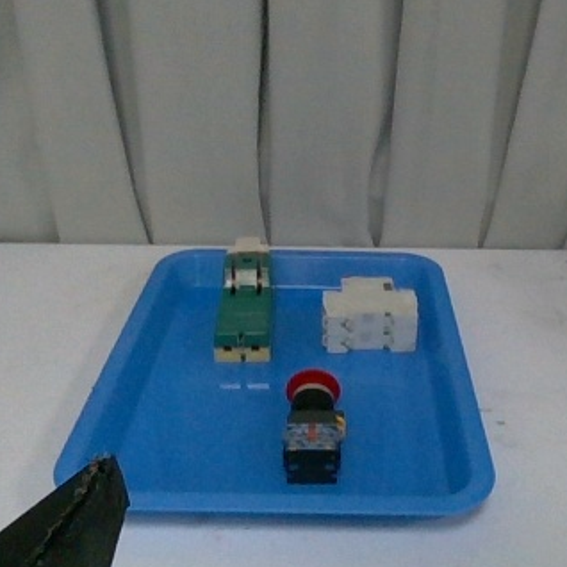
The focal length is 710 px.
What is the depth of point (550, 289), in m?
0.695
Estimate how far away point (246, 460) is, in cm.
48.7
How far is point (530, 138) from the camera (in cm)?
68.5
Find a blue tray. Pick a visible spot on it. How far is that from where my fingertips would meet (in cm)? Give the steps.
Where the fingertips would meet: pixel (398, 467), depth: about 10.2 cm
Blue tray: pixel (191, 423), depth: about 52.0 cm
Forward = object depth - fingertip depth = 52.0 - 10.2 = 41.8 cm
Right of the fingertips: about -11.5 cm
Down from the fingertips: about 5.6 cm
Total distance = sqrt(forward^2 + right^2 + down^2) = sqrt(41.8^2 + (-11.5)^2 + 5.6^2) = 43.7 cm
